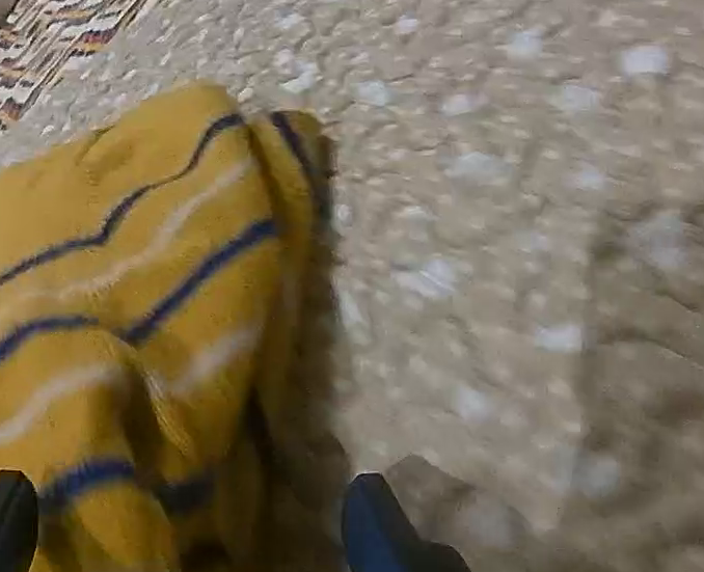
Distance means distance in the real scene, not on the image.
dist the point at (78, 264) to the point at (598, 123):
15.0 cm
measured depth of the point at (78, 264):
16.5 cm
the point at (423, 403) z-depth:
14.5 cm
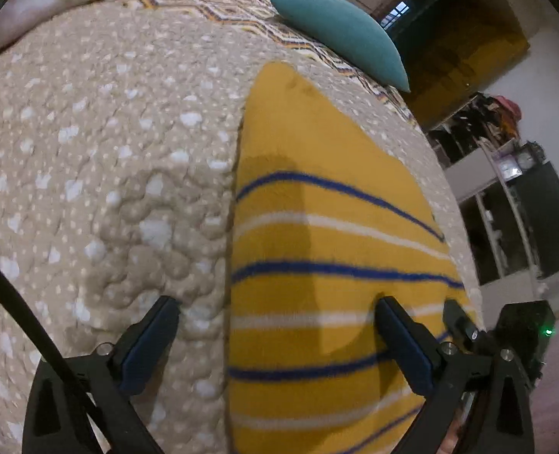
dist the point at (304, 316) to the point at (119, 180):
12.0 cm
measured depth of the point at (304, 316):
8.2 cm
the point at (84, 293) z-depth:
8.1 cm
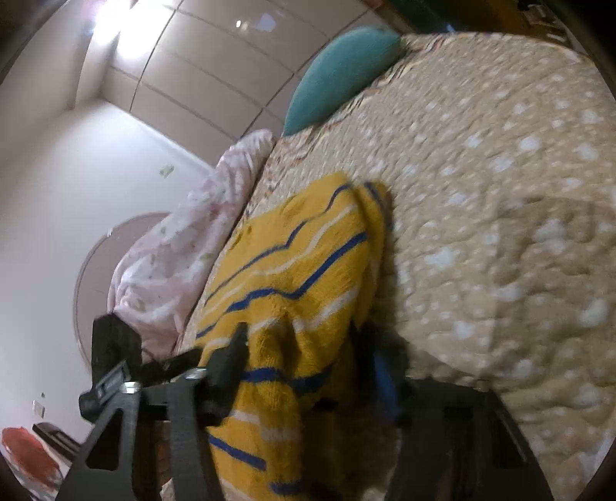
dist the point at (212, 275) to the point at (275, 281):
55.8 cm
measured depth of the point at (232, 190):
81.6 cm
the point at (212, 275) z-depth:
62.8 cm
